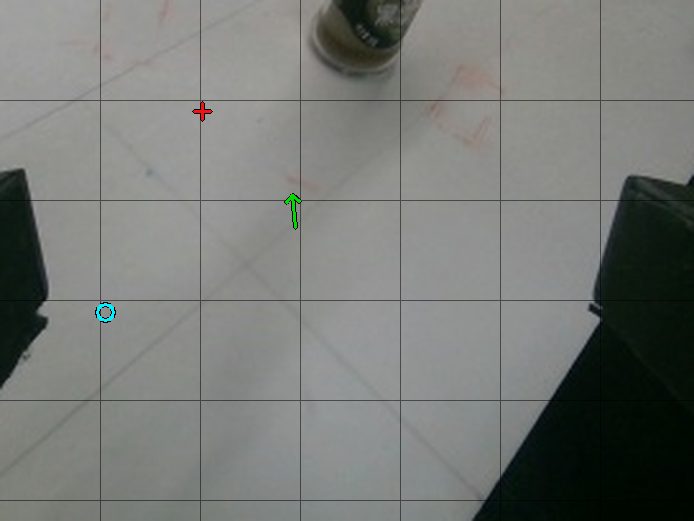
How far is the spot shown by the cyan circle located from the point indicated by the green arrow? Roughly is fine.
About 8cm.

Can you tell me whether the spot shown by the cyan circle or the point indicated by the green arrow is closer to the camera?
The spot shown by the cyan circle.

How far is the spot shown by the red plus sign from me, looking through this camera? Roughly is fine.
About 21cm.

